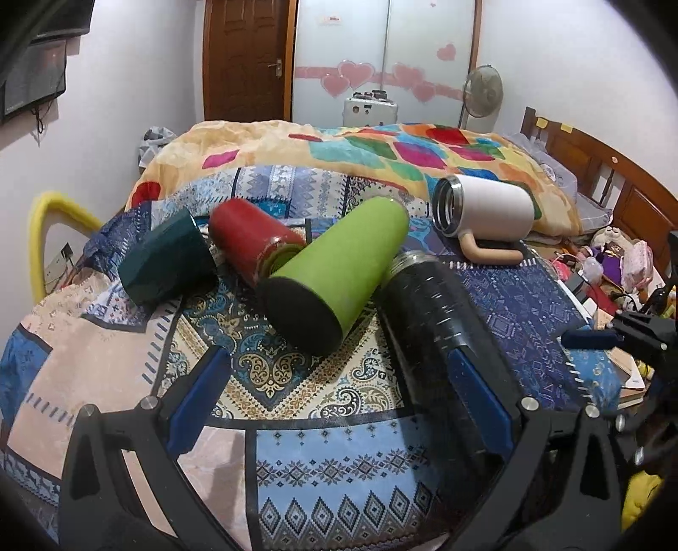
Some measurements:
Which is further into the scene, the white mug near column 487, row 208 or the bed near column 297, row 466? the white mug
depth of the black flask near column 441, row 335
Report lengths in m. approx. 0.132 m
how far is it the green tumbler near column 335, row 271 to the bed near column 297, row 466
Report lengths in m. approx. 0.125 m
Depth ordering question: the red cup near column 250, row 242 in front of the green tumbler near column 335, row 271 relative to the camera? nope
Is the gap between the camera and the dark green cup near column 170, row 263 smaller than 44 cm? yep
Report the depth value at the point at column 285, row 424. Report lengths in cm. approx. 14.0 cm
